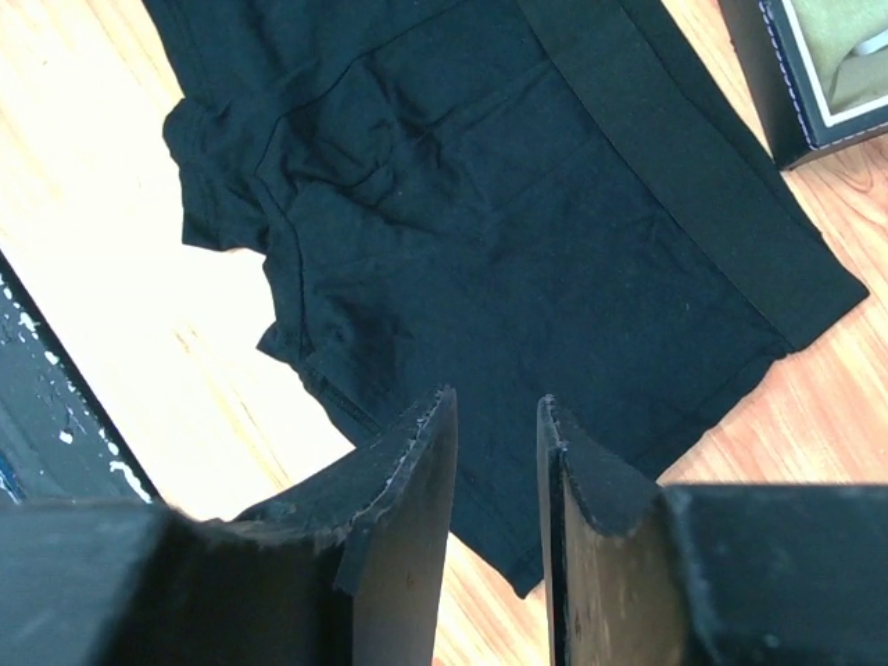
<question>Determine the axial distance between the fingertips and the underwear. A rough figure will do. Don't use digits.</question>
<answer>Fourteen centimetres</answer>
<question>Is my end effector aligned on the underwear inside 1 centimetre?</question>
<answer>No</answer>
